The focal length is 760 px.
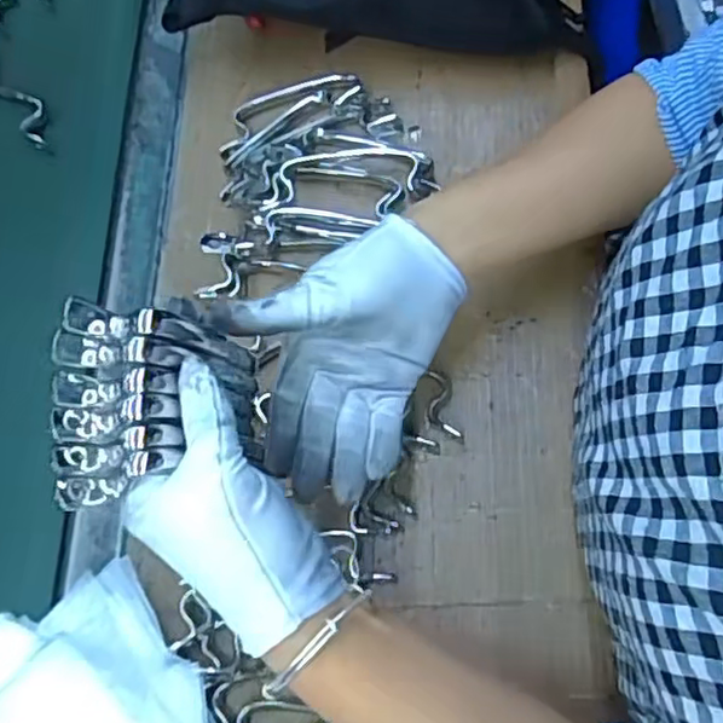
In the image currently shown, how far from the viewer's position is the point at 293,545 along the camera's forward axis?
35.8 centimetres

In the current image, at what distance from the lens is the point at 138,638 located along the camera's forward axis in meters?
0.463

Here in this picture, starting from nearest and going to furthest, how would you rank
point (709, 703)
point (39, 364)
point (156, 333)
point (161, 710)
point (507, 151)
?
point (709, 703), point (156, 333), point (161, 710), point (507, 151), point (39, 364)

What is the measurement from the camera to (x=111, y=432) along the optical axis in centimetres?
36.4

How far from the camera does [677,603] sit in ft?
0.856

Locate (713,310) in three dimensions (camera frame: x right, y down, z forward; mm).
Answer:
(131, -19, 267)

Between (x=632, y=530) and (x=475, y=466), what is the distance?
0.202m

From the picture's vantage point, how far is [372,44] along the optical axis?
57.8 centimetres

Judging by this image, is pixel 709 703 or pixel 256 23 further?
pixel 256 23

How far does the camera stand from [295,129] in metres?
0.562

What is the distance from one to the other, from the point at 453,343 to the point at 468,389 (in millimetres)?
32

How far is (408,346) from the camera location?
42.7cm

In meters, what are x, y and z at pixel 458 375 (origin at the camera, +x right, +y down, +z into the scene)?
(0.066, 0.009, 0.503)

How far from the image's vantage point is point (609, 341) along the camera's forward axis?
1.083 feet

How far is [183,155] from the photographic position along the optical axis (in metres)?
0.578

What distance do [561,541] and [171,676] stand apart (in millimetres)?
238

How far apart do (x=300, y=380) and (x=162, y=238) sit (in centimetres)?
19.6

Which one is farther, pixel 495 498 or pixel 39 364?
pixel 39 364

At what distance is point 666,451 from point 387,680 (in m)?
0.171

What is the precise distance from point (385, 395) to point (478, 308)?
120 millimetres

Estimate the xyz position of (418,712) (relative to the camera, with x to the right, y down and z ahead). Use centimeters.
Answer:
(2.7, 15.5, 34.7)

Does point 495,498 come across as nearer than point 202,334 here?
No

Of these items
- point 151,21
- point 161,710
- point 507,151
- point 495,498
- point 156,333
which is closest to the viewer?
point 156,333
